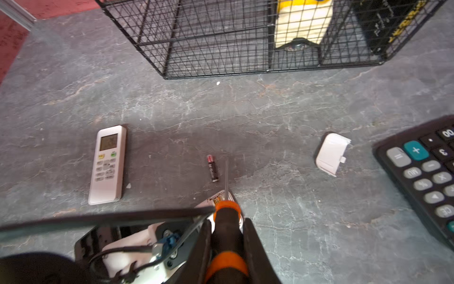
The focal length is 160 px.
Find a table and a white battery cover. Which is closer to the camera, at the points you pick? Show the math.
Table: at (274, 123), depth ~ 26.5 cm
White battery cover: at (331, 153), depth ~ 22.8 cm
Compare the depths: 22.8 < 26.5
Answer: white battery cover
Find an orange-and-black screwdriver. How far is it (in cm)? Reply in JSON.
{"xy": [227, 236], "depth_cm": 7.5}
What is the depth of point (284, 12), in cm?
24.2
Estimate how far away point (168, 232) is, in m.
0.127
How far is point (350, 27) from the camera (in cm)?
28.8
